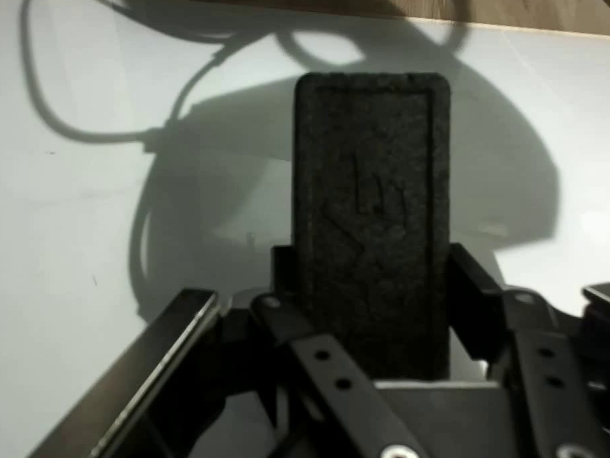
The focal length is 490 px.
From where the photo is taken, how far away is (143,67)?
15.60 inches

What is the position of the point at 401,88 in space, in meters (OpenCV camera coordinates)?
(0.031, -0.045, 0.159)

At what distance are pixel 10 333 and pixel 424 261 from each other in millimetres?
177

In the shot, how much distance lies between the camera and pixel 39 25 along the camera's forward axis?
0.46 metres

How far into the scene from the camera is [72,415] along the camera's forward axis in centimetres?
8.4

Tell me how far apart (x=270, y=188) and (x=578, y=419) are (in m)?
0.23

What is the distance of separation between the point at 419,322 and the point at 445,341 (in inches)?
0.42

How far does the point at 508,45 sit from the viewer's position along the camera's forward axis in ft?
1.54

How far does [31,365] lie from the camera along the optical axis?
199 millimetres

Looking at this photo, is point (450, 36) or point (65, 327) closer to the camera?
point (65, 327)

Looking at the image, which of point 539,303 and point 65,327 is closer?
point 539,303

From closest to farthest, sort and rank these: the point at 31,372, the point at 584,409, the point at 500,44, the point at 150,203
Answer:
the point at 584,409 → the point at 31,372 → the point at 150,203 → the point at 500,44

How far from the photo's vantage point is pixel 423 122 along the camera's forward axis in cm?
16.1

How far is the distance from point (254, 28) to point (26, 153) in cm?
25.4

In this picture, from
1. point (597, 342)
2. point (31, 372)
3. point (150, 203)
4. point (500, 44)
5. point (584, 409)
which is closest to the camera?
point (584, 409)

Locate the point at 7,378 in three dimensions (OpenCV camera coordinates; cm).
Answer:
(-12.1, 6.0, 19.5)

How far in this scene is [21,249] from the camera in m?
0.24

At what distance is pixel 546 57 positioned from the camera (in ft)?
1.49

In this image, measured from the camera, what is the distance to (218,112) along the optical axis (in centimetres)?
34.9

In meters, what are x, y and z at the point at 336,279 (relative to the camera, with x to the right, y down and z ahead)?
(0.010, 0.016, 0.159)

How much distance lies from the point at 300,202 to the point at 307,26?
0.37 metres

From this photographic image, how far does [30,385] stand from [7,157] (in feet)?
0.56

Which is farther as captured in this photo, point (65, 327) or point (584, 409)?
point (65, 327)
